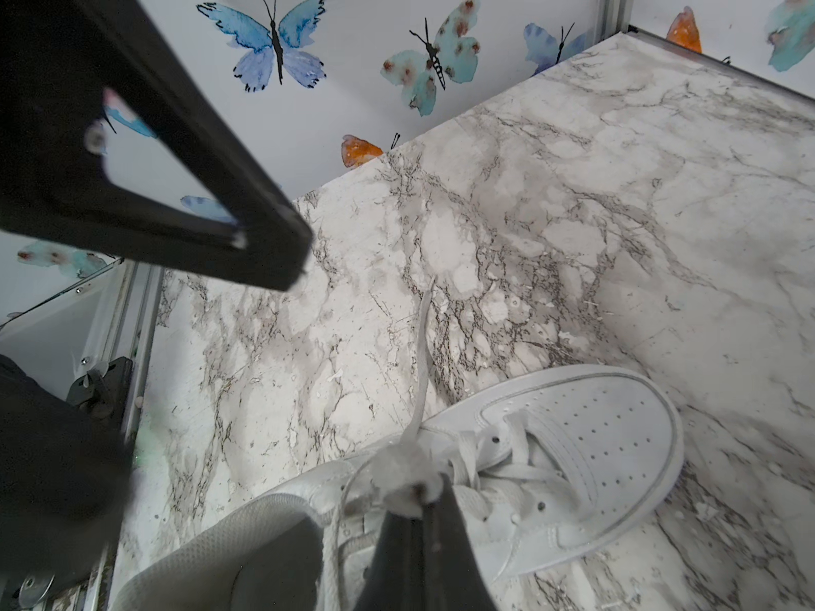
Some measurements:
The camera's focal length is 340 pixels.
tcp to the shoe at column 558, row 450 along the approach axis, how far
5.7cm ahead.

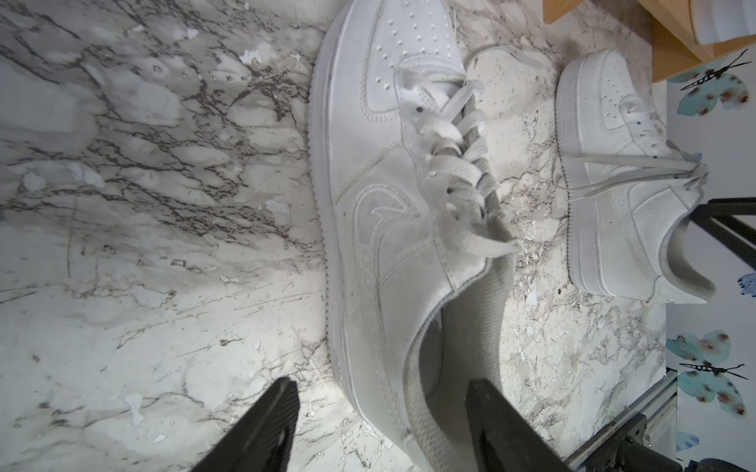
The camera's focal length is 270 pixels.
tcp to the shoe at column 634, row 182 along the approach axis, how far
21.3cm ahead.

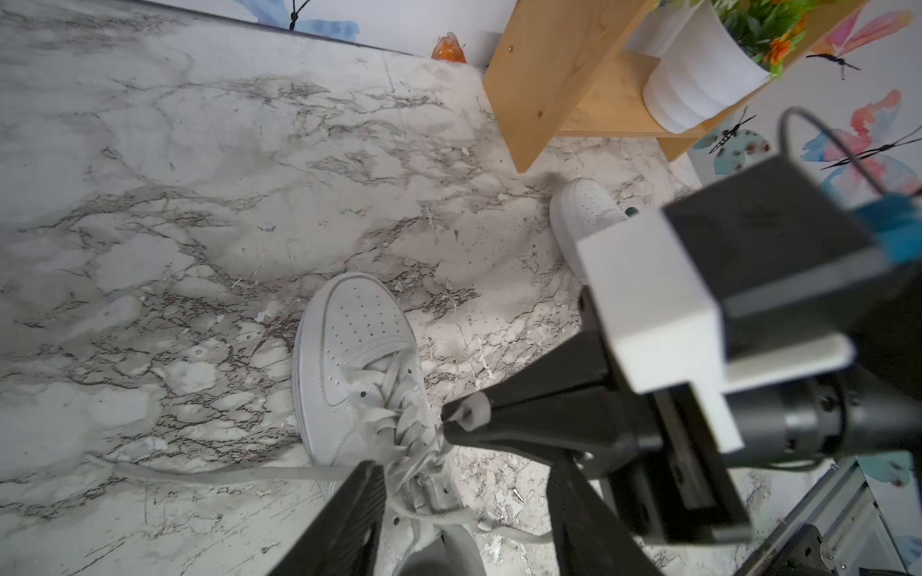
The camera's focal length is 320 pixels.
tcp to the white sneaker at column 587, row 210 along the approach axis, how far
33.6cm ahead.

